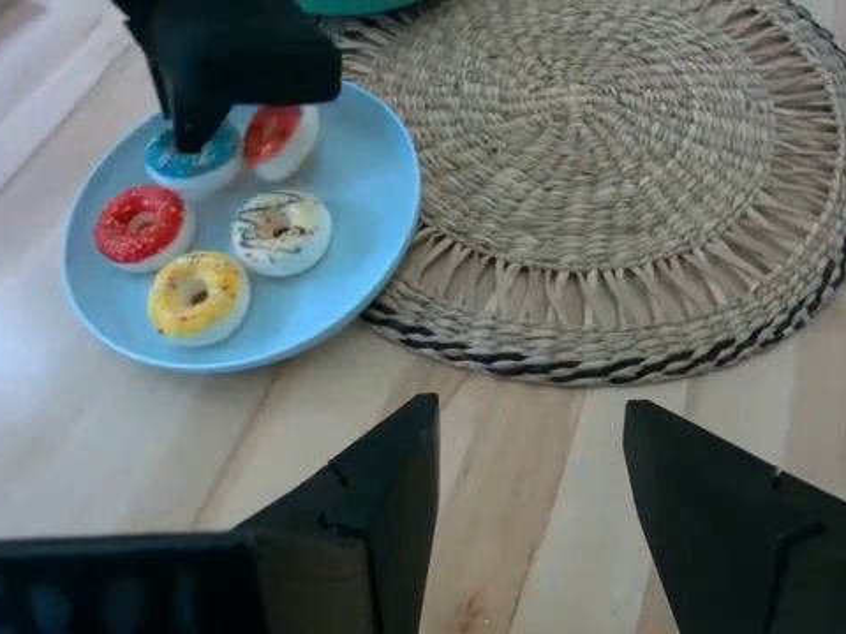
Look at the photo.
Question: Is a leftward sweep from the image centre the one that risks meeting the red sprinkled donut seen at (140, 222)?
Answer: yes

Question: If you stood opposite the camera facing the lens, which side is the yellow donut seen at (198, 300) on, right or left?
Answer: right

